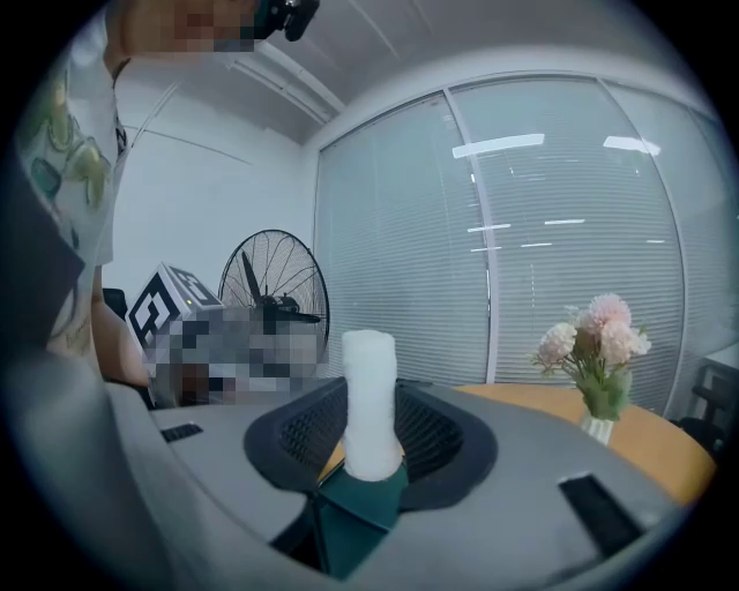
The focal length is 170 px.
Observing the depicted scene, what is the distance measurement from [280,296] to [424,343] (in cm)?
72.7

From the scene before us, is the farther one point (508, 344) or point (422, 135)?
point (422, 135)

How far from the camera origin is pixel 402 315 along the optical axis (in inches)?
32.93

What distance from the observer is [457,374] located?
676mm

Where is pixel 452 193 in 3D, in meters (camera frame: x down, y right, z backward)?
(-0.465, 0.377, -0.698)

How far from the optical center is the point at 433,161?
73.8cm

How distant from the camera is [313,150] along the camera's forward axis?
1.28 metres

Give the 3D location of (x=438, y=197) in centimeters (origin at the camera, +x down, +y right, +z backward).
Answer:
(-45.5, 32.0, -73.5)

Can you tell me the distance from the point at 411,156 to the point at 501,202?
0.54 m

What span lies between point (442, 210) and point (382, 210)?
1.080 feet

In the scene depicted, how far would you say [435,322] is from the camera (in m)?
0.74

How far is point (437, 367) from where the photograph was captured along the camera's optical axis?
730 millimetres

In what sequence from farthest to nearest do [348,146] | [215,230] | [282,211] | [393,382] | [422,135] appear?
[282,211]
[348,146]
[215,230]
[422,135]
[393,382]

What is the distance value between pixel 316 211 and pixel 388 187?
0.61 meters

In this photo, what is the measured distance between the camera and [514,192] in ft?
1.79

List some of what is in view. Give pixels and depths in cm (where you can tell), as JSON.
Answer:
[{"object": "cylinder", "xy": [371, 398], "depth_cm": 10.2}, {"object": "teal box", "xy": [358, 508]}]

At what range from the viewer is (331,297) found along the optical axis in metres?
1.11

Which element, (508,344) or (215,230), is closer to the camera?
(508,344)
